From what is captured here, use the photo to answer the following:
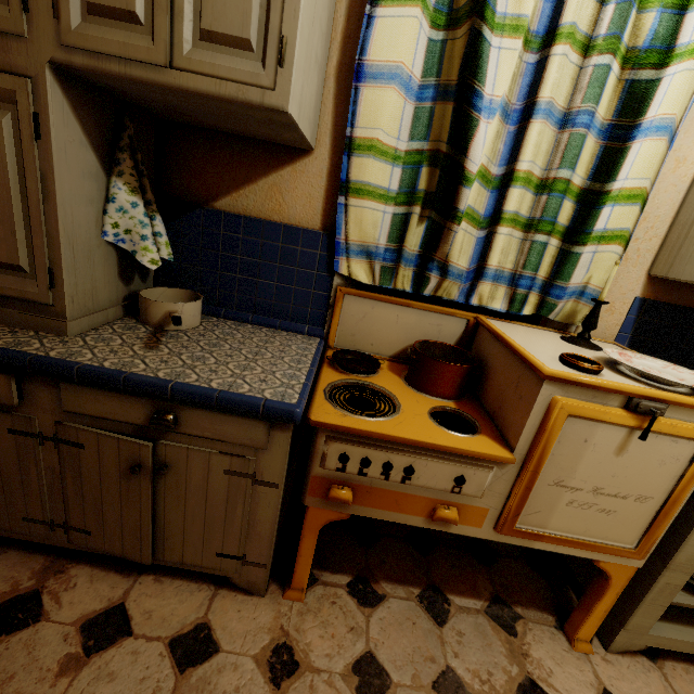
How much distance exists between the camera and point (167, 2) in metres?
0.81

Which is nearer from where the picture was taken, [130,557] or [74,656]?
[74,656]

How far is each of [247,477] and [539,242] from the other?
1.36 metres

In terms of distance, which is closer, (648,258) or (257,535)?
(257,535)

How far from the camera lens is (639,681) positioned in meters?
1.24

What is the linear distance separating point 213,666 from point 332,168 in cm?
174

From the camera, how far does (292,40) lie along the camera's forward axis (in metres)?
0.83

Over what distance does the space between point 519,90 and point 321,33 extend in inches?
28.3

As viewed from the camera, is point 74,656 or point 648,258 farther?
point 648,258

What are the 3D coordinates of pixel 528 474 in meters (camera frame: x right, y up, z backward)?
(0.54, -0.38, -1.04)

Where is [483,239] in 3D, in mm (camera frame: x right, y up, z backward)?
(544, 431, -1387)

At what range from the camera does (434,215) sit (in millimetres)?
1321

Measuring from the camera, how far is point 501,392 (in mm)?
1182

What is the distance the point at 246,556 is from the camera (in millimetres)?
1198

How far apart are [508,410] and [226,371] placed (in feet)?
2.98

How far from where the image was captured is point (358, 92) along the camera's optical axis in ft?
3.97

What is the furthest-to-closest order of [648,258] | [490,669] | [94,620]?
[648,258] > [490,669] > [94,620]

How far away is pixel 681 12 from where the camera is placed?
1.09 m

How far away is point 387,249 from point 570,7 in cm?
94

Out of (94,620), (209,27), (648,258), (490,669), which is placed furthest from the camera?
(648,258)

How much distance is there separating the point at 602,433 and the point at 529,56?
127 cm

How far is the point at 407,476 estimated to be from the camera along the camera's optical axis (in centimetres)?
106

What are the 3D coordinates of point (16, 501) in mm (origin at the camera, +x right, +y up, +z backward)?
(-1095, -512, -1150)
